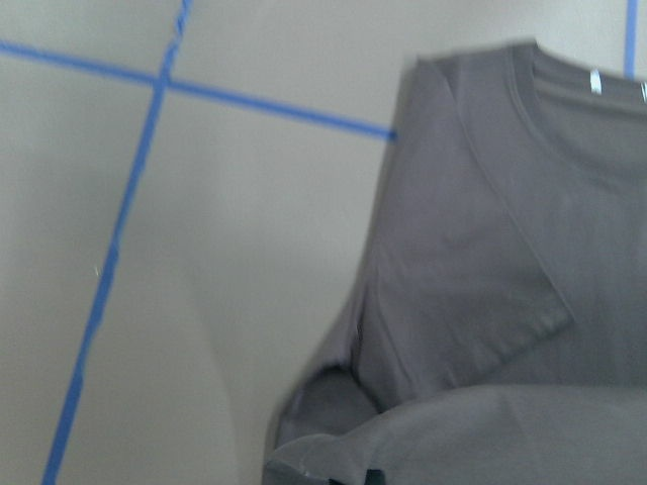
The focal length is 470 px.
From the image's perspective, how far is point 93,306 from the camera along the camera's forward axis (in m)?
0.356

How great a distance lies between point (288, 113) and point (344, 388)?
8.94 inches

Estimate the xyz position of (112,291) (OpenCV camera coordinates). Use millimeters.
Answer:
(-161, 35, 359)

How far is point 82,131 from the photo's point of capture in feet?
1.243

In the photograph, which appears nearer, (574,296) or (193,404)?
(193,404)

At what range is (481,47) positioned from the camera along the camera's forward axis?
0.417 meters

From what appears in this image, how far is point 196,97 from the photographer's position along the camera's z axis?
1.283ft

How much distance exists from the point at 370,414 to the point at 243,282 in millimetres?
140

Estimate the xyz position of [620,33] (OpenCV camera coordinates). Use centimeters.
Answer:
(27.3, -19.5, 43.1)

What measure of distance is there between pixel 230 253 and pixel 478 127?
234 millimetres

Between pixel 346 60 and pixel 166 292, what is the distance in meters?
0.245

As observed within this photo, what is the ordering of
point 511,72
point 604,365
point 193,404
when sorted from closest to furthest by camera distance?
1. point 193,404
2. point 604,365
3. point 511,72

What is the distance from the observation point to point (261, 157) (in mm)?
386

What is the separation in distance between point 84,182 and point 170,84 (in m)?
0.106

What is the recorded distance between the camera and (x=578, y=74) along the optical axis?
420 millimetres

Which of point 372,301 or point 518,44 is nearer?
point 372,301

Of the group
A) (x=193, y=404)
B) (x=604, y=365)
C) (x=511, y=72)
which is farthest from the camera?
(x=511, y=72)

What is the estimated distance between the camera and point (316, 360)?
361 millimetres

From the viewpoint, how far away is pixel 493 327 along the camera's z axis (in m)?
0.374

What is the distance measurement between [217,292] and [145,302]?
55mm

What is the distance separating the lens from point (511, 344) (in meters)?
0.373

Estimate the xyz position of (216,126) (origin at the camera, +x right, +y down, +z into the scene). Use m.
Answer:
(-0.088, -0.098, 0.388)

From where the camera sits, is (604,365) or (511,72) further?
(511,72)
